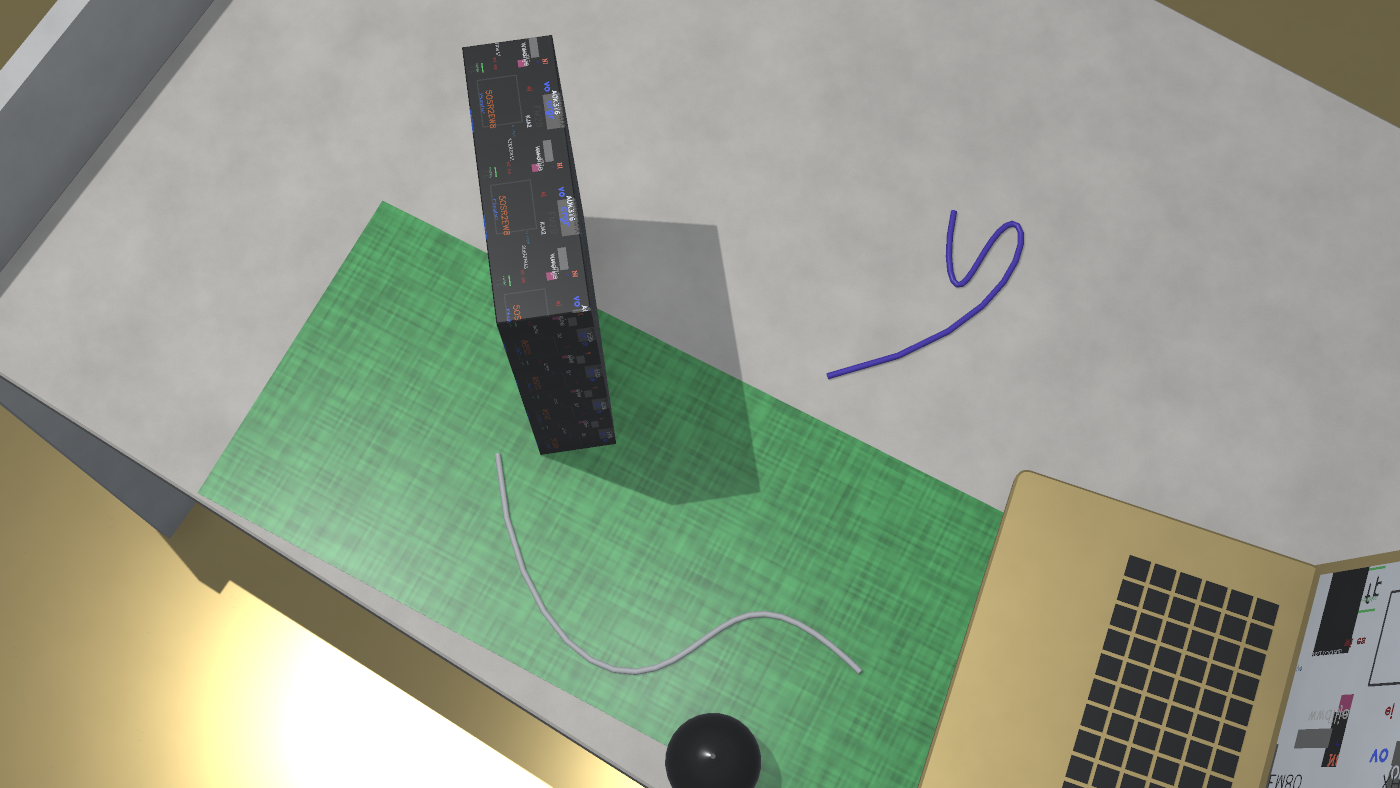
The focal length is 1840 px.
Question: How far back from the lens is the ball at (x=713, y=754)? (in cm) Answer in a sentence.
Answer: The estimated depth of the ball at (x=713, y=754) from the camera is 124 cm.

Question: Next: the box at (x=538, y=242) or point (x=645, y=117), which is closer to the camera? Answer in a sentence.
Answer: For the box at (x=538, y=242) versus point (x=645, y=117), closer to the camera is the box at (x=538, y=242).

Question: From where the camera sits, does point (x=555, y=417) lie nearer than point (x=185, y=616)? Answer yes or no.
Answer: yes

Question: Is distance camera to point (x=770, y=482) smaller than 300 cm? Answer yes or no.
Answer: yes

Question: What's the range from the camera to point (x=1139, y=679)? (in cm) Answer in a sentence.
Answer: Point (x=1139, y=679) has a depth from the camera of 131 cm.

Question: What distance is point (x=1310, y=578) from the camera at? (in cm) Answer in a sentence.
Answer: Point (x=1310, y=578) is at a depth of 133 cm.

